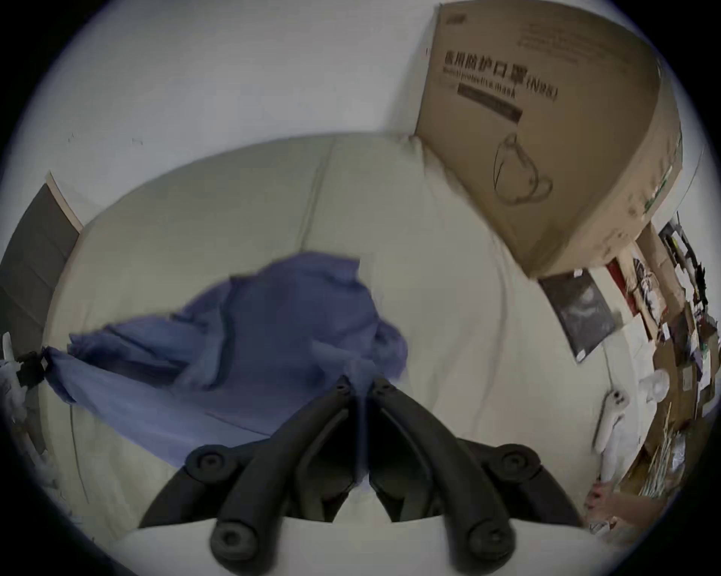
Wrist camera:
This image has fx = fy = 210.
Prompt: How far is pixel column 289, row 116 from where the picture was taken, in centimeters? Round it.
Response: 47 centimeters.

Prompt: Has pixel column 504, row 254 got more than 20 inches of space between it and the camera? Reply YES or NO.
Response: NO.

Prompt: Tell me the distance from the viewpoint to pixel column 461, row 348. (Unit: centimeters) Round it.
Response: 23 centimeters.

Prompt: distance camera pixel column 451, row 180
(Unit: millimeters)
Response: 425 millimeters.

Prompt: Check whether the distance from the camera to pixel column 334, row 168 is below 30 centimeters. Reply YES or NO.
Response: NO.

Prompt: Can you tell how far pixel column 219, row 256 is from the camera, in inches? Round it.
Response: 11 inches.

